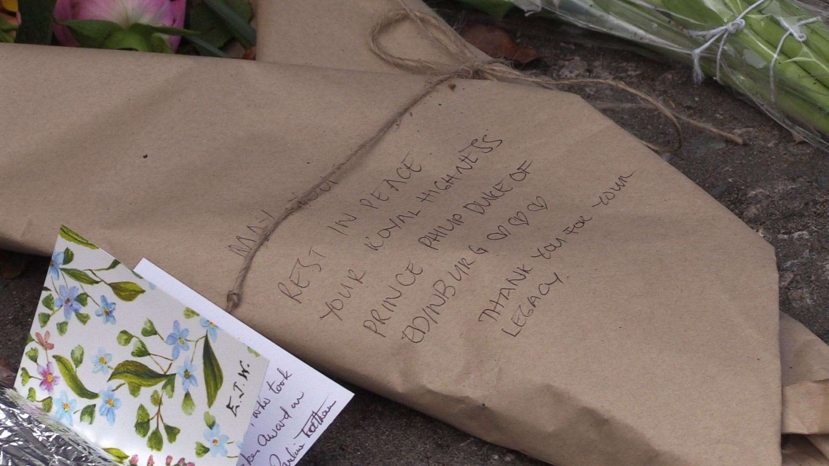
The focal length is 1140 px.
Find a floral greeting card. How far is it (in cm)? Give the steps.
Position in the image: (134, 366)
Endpoints: (42, 296), (241, 440)
Span in the image = √((241 − 42)² + (440 − 296)²) = 246 px
Physical span ≈ 8.8 cm
Distance from the camera = focal length × physical span / span in the image = 1140 × 8.8 / 246 = 40.8 cm
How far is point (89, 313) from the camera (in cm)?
41.4
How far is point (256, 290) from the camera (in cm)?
43.0
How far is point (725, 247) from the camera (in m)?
0.439
